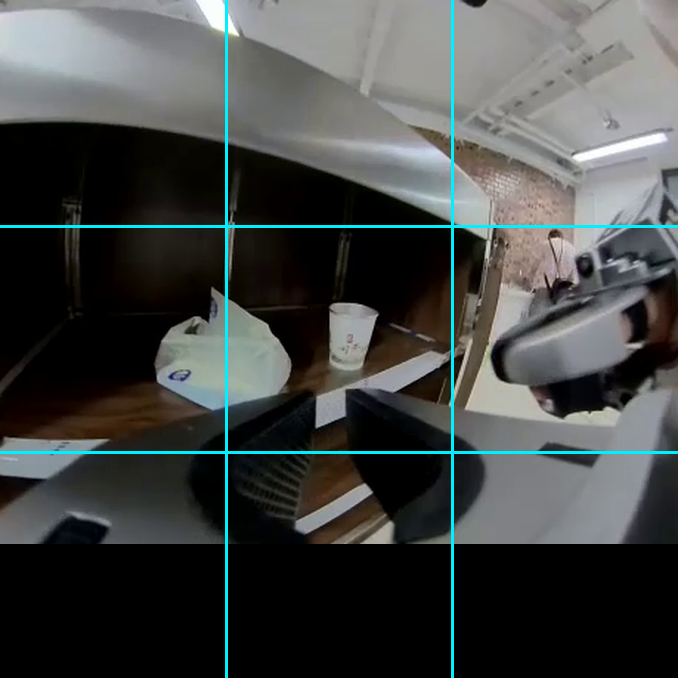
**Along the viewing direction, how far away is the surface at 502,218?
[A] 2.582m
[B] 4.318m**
[A] 2.582m

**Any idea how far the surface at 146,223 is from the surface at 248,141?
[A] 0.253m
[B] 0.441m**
[B] 0.441m

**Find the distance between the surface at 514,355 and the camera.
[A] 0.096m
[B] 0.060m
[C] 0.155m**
[A] 0.096m

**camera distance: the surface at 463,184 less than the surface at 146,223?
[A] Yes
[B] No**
[A] Yes

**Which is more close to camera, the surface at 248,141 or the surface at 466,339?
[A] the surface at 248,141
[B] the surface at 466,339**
[A] the surface at 248,141

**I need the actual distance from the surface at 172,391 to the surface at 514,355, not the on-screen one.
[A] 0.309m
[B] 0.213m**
[A] 0.309m

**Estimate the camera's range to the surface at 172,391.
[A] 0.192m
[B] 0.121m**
[A] 0.192m

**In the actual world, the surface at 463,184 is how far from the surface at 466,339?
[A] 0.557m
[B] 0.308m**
[B] 0.308m

